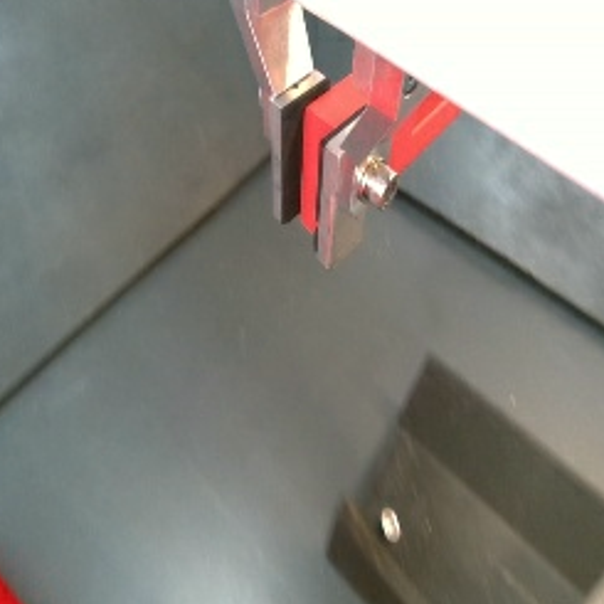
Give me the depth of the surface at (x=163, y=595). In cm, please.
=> roughly 21 cm
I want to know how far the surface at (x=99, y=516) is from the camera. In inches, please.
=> roughly 9 in
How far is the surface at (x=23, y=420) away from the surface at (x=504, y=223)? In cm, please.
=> roughly 37 cm
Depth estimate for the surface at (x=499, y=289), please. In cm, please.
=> roughly 31 cm
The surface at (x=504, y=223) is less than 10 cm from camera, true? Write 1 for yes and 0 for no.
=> 0
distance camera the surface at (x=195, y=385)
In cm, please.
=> roughly 27 cm
